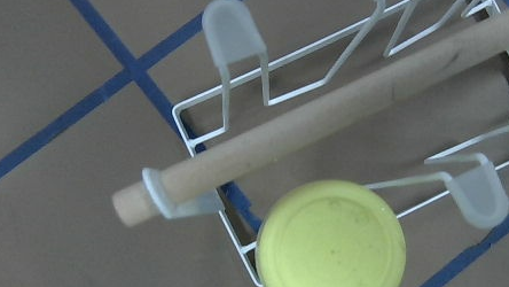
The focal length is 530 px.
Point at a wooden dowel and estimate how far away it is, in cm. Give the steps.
Location: (410, 75)
Edges: (420, 51), (435, 83)
Size in the image = √((435 − 420)² + (83 − 51)²) = 35 px
Real size ≈ 1.3 cm
Depth = focal length × real size ÷ size in the image = 530 × 1.3 ÷ 35 = 19.7 cm
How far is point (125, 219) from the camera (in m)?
0.182
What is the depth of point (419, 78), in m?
0.188
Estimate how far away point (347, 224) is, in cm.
20.1
